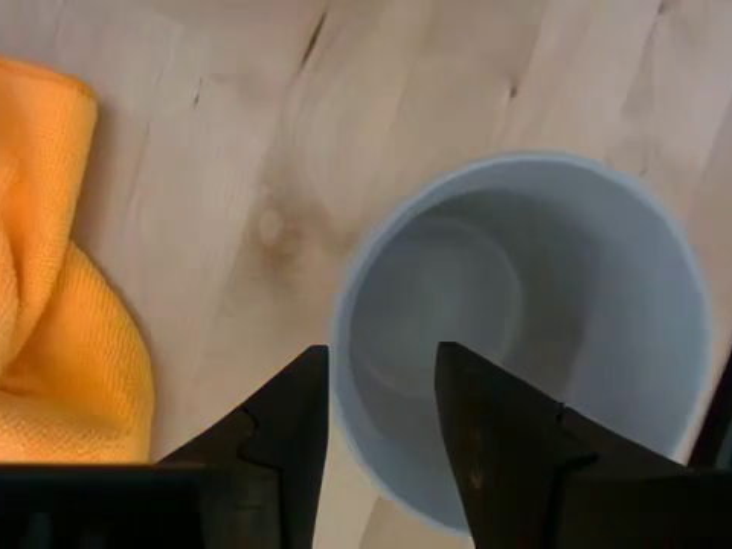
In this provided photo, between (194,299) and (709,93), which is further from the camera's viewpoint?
(709,93)

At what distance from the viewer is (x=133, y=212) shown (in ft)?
0.615

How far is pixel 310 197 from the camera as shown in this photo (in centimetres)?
20.0

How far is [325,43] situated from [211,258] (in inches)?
3.84

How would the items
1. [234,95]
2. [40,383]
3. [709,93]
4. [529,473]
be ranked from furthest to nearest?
[709,93]
[234,95]
[40,383]
[529,473]

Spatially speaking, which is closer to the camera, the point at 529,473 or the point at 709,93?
the point at 529,473

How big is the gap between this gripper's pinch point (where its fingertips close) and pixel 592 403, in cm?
9.8

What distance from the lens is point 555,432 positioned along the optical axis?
67 mm

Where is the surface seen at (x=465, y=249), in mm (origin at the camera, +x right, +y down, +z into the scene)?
(39, -10, 199)

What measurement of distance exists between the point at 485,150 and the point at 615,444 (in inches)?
6.49

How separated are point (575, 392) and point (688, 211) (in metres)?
0.112

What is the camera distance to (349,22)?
0.652 feet

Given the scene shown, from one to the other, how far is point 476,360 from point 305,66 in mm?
149

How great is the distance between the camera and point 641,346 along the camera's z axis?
0.522ft

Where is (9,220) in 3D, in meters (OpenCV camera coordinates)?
(-0.124, -0.019, 0.162)

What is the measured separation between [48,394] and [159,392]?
40 millimetres

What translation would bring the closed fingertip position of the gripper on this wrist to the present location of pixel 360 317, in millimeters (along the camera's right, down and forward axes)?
(-4, -3, 85)

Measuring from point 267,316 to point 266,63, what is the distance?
10.1 centimetres

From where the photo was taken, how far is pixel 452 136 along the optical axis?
0.685 ft

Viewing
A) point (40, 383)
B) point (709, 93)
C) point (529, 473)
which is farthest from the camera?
point (709, 93)

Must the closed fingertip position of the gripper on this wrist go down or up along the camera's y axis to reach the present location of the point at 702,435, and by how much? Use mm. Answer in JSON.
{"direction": "down", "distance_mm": 56}

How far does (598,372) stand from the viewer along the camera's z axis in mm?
171

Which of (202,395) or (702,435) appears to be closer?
(202,395)

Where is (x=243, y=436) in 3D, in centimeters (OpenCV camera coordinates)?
(-1.6, 2.1, 6.3)

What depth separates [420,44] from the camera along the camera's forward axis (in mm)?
204

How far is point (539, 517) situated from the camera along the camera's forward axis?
65 millimetres

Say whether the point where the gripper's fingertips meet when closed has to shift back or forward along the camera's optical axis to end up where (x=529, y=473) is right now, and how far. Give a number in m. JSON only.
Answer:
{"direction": "back", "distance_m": 0.043}
